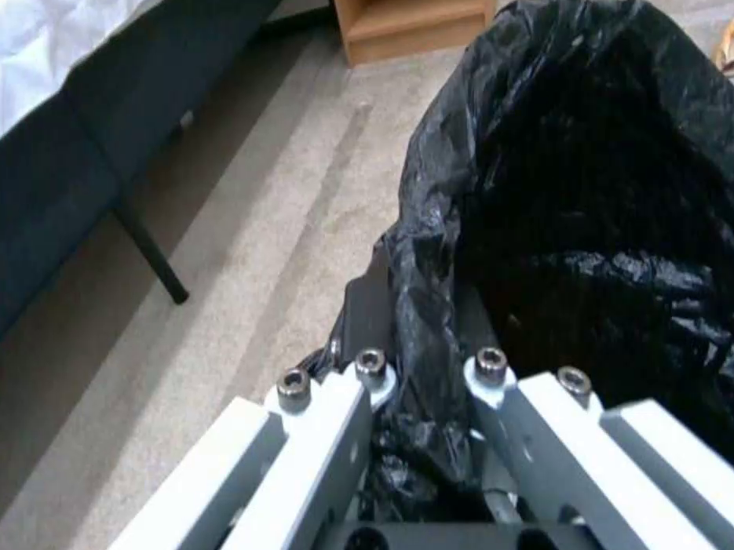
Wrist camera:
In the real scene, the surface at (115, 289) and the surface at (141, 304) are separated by 10.6 centimeters, point to point.
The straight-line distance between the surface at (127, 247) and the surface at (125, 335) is 24.4 centimeters.
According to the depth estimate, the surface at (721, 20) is 73.7 centimeters from the camera.
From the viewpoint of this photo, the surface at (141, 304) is 73.2 centimeters away.
